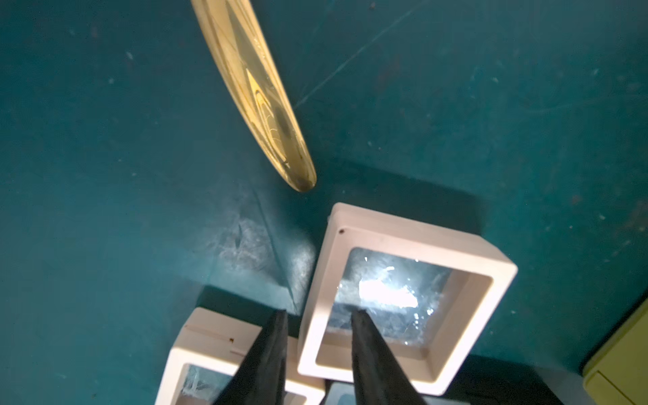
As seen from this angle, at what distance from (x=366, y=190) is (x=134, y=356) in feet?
0.474

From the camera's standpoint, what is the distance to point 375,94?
0.080 meters

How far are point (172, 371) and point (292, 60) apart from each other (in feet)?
0.413

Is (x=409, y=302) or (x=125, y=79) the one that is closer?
(x=125, y=79)

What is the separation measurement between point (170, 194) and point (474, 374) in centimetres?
17.9

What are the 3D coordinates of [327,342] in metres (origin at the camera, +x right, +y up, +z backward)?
(0.003, -0.063, -0.105)

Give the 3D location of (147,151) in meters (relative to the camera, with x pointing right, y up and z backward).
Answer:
(-0.065, 0.016, -0.085)

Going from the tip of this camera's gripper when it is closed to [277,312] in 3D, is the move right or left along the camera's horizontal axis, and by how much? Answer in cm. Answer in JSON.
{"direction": "left", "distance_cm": 1.8}

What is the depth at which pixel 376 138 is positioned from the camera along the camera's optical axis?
0.085 meters

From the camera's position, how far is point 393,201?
93 mm

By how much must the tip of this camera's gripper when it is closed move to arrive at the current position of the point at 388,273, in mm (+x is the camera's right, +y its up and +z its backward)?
(30, 18, -8)

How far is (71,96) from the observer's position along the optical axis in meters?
0.078

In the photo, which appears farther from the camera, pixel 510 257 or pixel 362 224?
pixel 510 257

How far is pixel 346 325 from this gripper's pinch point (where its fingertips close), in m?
0.022

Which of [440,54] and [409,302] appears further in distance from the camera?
[409,302]

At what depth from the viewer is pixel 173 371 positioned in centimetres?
9.6

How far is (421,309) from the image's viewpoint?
0.110 m

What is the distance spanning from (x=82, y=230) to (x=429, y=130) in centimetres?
14.6

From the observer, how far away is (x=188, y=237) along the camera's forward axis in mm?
97

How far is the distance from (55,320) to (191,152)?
11.2 cm

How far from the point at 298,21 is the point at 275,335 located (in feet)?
0.323

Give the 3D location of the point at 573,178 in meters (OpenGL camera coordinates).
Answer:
(0.102, 0.008, -0.091)

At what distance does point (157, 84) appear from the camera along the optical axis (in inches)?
3.06

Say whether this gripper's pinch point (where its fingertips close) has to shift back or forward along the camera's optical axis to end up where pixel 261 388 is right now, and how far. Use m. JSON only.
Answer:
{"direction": "back", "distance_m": 0.033}

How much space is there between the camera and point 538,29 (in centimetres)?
7.4
